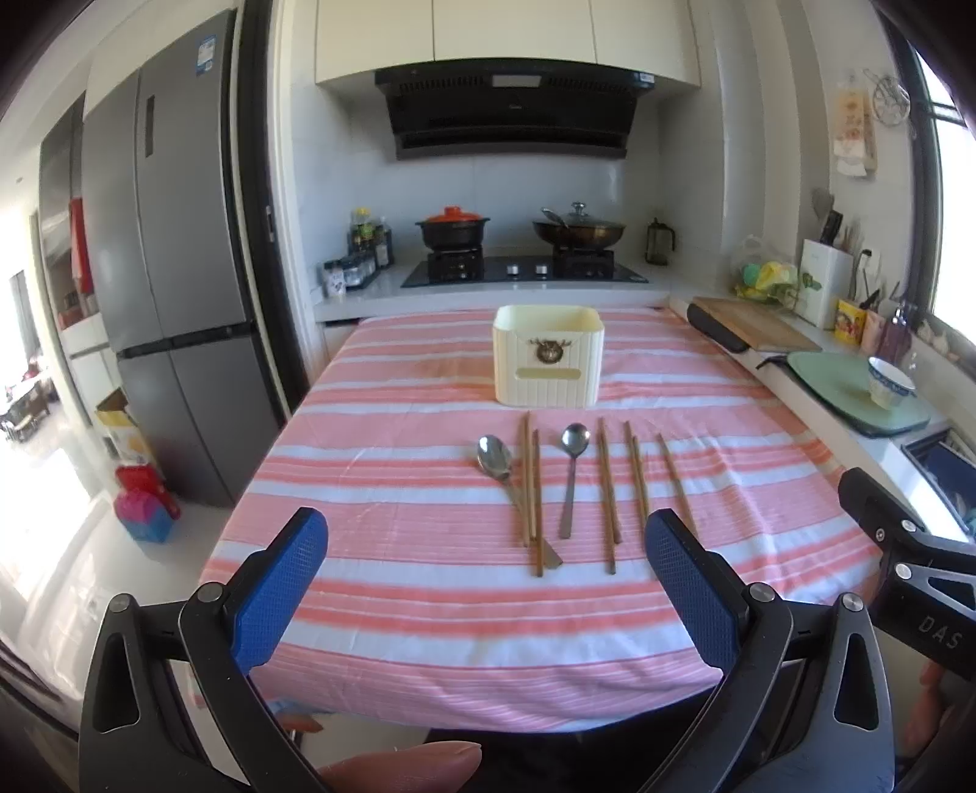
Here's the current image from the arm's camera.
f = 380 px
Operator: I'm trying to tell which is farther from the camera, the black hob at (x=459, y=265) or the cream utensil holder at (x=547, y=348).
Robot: black hob
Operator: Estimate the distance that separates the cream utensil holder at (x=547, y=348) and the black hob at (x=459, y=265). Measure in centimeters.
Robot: 76.0
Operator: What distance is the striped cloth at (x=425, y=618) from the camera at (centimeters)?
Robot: 28.8
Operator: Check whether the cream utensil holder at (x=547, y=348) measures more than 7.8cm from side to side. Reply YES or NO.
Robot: YES
